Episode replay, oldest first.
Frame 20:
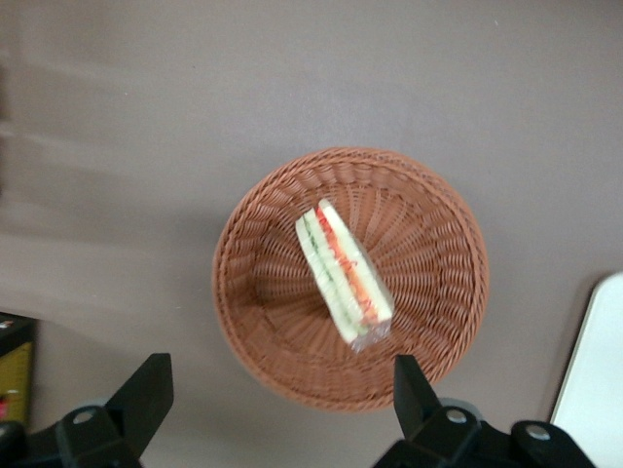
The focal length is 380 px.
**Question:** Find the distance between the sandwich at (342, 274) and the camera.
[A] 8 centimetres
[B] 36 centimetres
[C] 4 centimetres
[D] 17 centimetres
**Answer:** B

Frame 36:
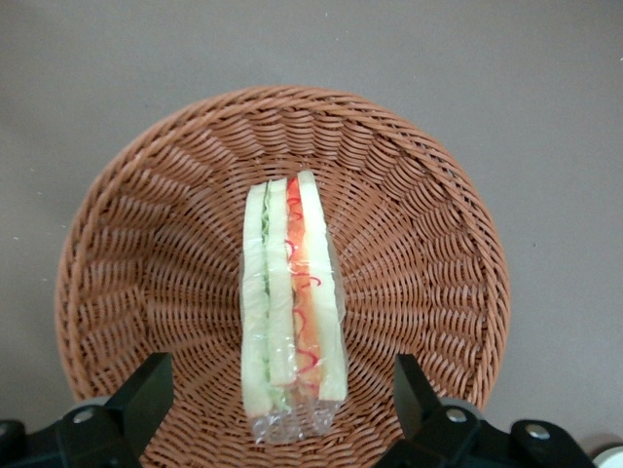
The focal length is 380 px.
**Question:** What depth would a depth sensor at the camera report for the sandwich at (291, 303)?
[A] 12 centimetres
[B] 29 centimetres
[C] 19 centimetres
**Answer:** C

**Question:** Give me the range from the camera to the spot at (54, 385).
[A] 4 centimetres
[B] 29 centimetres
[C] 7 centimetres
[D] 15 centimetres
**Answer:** B

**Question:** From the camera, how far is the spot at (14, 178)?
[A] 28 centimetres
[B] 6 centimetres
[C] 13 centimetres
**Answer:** A

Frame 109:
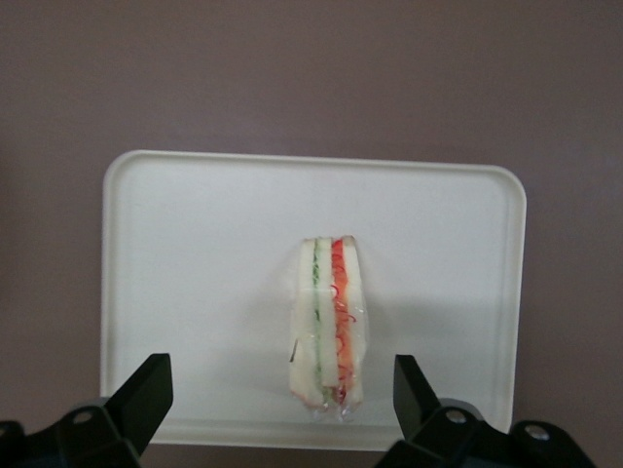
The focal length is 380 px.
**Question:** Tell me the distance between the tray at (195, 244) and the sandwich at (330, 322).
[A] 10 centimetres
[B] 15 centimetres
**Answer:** B

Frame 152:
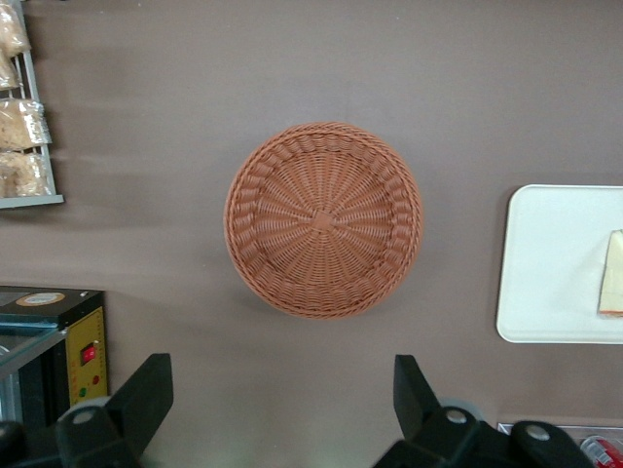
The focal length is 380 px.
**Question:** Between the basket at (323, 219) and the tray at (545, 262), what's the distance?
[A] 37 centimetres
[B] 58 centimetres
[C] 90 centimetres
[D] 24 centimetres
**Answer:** A

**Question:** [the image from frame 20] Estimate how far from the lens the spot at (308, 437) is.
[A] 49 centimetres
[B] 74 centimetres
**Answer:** A

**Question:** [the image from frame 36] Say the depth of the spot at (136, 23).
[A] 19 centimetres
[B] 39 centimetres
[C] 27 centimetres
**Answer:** C

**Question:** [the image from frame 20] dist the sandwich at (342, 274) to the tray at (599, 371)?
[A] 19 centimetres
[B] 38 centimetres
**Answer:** B

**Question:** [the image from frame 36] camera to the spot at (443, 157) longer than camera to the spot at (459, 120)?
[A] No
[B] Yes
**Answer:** A

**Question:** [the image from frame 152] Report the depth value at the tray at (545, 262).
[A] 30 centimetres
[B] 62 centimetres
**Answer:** B

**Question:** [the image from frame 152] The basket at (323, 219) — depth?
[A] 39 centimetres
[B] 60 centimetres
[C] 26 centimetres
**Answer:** B

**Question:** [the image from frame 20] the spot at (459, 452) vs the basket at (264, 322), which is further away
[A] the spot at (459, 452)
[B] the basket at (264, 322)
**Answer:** B

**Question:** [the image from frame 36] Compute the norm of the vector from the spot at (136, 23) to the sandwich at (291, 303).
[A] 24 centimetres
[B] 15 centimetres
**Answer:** A

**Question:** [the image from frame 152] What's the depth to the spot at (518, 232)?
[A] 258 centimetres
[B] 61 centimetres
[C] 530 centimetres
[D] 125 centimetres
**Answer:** B

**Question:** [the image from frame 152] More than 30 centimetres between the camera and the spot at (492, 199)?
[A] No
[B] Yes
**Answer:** B

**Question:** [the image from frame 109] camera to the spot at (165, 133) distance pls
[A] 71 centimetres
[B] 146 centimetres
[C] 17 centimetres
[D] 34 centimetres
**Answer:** D

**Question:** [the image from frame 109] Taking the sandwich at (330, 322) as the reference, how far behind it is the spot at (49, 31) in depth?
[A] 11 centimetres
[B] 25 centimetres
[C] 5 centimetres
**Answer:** C

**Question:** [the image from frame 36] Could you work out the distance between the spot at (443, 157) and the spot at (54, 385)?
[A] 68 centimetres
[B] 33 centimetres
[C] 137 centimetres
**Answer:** B

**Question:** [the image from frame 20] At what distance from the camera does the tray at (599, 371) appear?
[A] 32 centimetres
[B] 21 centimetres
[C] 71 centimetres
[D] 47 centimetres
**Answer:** D

